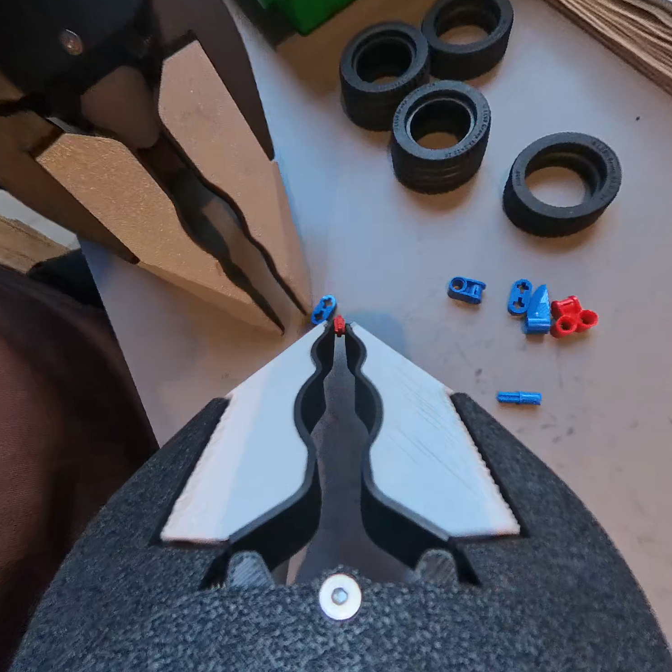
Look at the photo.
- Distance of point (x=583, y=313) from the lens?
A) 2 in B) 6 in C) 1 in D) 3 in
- B
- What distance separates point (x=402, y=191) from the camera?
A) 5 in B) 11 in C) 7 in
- C
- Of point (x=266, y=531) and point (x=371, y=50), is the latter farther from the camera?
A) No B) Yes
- B
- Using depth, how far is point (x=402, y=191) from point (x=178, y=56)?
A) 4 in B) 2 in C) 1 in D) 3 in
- A
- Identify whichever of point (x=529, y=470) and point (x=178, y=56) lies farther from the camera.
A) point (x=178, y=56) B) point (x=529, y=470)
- A
